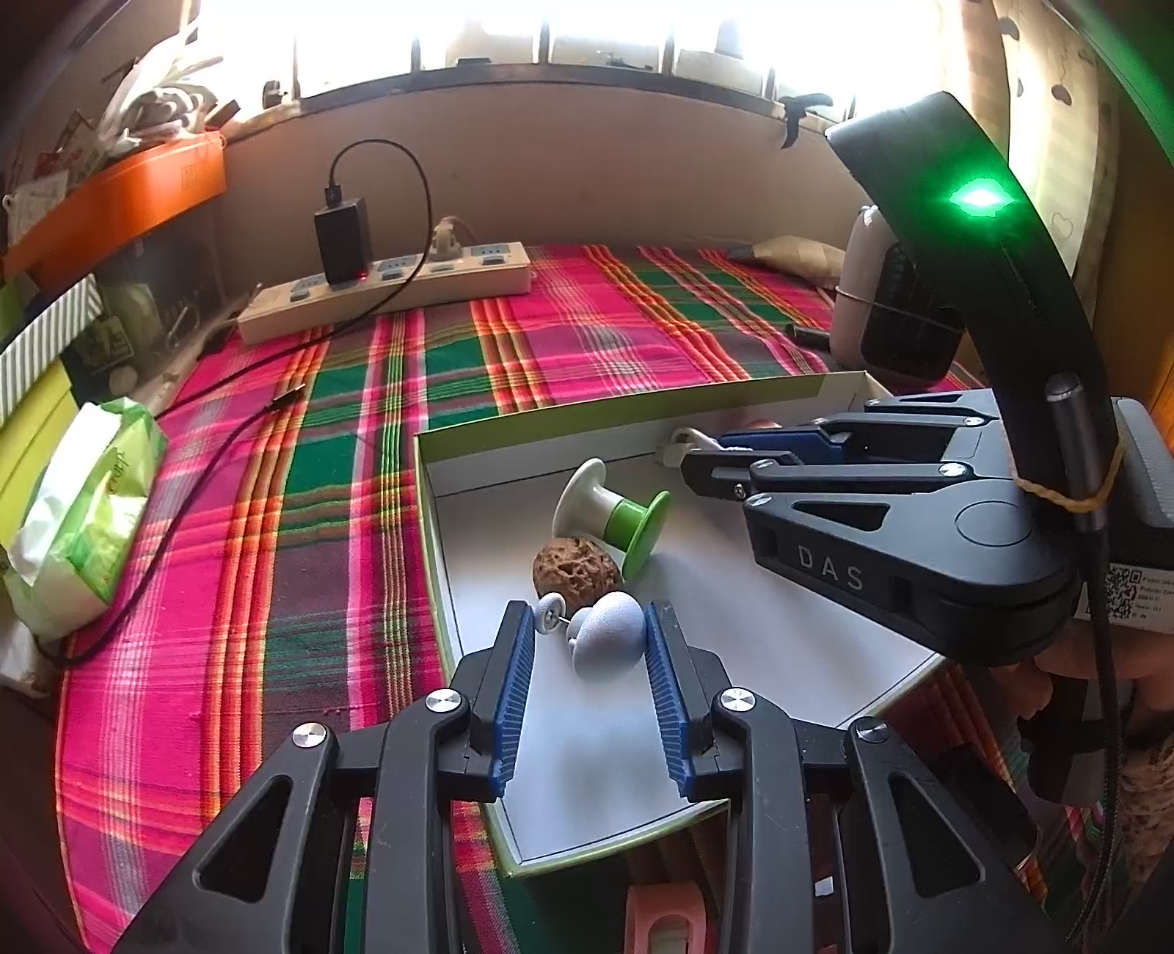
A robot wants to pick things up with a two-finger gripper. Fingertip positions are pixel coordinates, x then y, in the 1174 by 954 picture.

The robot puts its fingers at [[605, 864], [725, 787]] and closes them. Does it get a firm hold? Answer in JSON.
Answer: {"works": false, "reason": "finger_hits_object"}

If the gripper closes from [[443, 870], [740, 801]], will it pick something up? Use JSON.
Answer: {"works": true}

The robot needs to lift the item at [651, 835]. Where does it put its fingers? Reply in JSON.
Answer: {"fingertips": [[590, 793], [598, 899]]}

